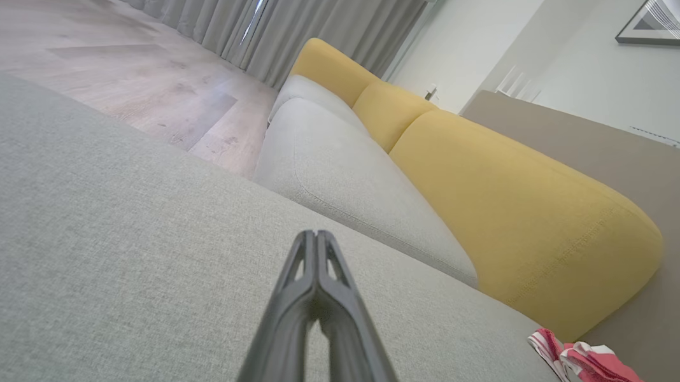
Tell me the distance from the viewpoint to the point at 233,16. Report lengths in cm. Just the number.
312.8
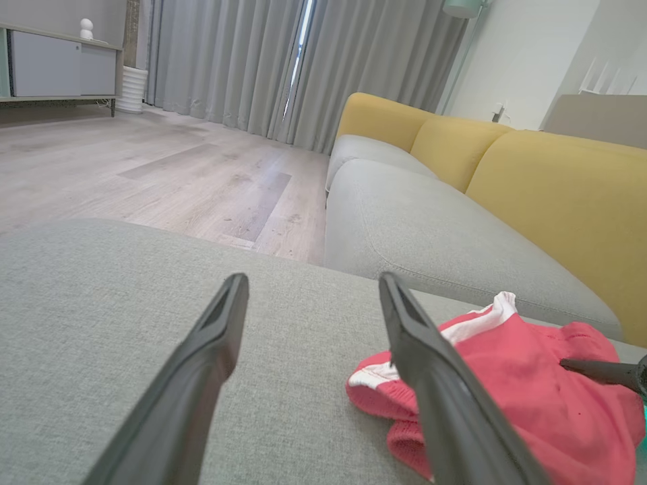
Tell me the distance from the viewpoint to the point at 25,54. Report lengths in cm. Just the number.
157.0
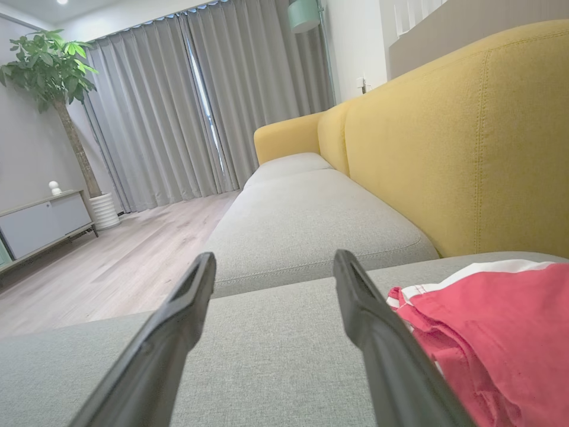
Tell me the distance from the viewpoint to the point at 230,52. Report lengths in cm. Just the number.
333.6
